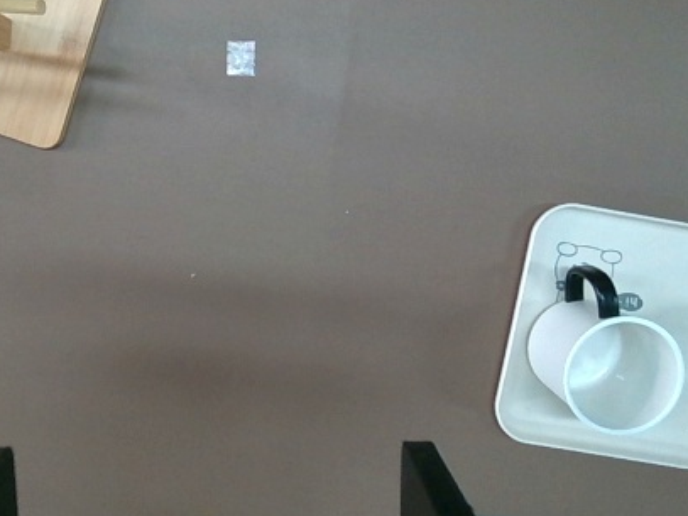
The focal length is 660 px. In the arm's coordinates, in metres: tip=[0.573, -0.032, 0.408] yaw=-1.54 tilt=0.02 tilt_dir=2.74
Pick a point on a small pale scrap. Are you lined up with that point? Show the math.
Small pale scrap: at (244, 58)
Spot straight below the gripper: (247, 231)
Offset right in the picture ≈ 0.001 m
Offset up in the picture ≈ 0.151 m
Picture right, in the arm's axes = (cos(yaw), sin(yaw)) = (cos(-1.54), sin(-1.54)) = (0.031, -1.000)
Picture up, in the arm's axes = (-sin(yaw), cos(yaw)) = (1.000, 0.031)
Move = offset right · picture right + offset up · picture up = 0.001 · (0.031, -1.000) + 0.151 · (1.000, 0.031) = (0.151, 0.004) m
New position = tip + move = (0.573, -0.032) + (0.151, 0.004) = (0.724, -0.028) m
Length of the move = √(0.151² + 0.004²) = 0.151 m
Lined up (within 0.02 m)? 0.151 ≥ 0.02, so no
